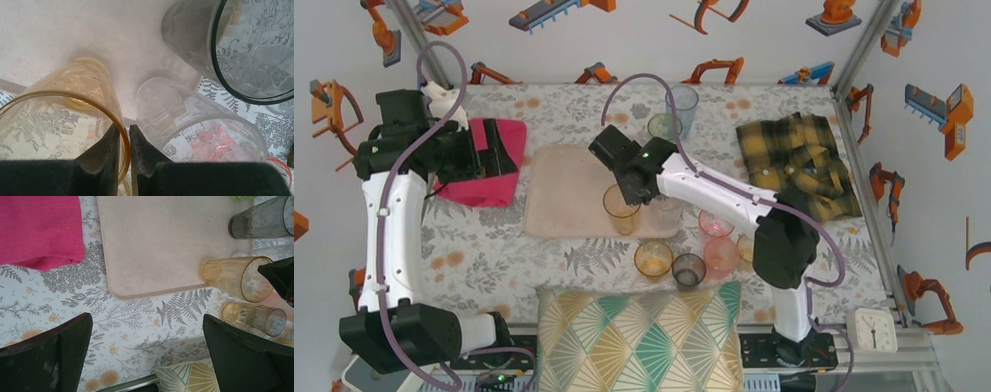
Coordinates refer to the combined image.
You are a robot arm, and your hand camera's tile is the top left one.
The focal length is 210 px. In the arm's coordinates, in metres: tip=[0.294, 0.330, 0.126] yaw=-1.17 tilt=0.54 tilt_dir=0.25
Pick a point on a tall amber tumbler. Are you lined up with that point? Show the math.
Tall amber tumbler: at (57, 119)
Going straight down, the gripper lands at: (118, 87)
Gap right in the picture: about -0.060 m
Gap up in the picture: about -0.014 m
Picture right, in the arm's axes = (cos(yaw), sin(yaw)) = (cos(-1.17), sin(-1.17)) = (0.390, -0.921)
Picture up, in the arm's axes = (-sin(yaw), cos(yaw)) = (0.921, 0.390)
Move = gap right * picture right + gap up * picture up = -0.060 * (0.390, -0.921) + (-0.014) * (0.921, 0.390) = (-0.036, 0.050) m
Target = tip + move = (0.294, 0.330) + (-0.036, 0.050) = (0.258, 0.380) m
Distance to move = sqrt((-0.036)^2 + 0.050^2) = 0.062 m
Lined up (within 0.02 m)? 0.062 >= 0.02, so no
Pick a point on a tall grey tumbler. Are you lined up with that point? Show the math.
Tall grey tumbler: at (231, 34)
Going straight down, the gripper lands at: (118, 87)
Gap right in the picture: about 0.140 m
Gap up in the picture: about 0.062 m
Picture right, in the arm's axes = (cos(yaw), sin(yaw)) = (cos(-1.17), sin(-1.17)) = (0.390, -0.921)
Picture up, in the arm's axes = (-sin(yaw), cos(yaw)) = (0.921, 0.390)
Move = gap right * picture right + gap up * picture up = 0.140 * (0.390, -0.921) + 0.062 * (0.921, 0.390) = (0.112, -0.105) m
Target = tip + move = (0.294, 0.330) + (0.112, -0.105) = (0.406, 0.225) m
Distance to move = sqrt(0.112^2 + (-0.105)^2) = 0.154 m
Lined up (within 0.02 m)? 0.154 >= 0.02, so no
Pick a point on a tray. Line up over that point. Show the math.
Tray: at (37, 19)
Going straight down, the gripper lands at: (118, 87)
Gap right in the picture: about -0.085 m
Gap up in the picture: about 0.078 m
Picture right, in the arm's axes = (cos(yaw), sin(yaw)) = (cos(-1.17), sin(-1.17)) = (0.390, -0.921)
Picture up, in the arm's axes = (-sin(yaw), cos(yaw)) = (0.921, 0.390)
Move = gap right * picture right + gap up * picture up = -0.085 * (0.390, -0.921) + 0.078 * (0.921, 0.390) = (0.039, 0.109) m
Target = tip + move = (0.294, 0.330) + (0.039, 0.109) = (0.333, 0.439) m
Distance to move = sqrt(0.039^2 + 0.109^2) = 0.116 m
Lined up already (within 0.02 m)? 0.116 >= 0.02, so no
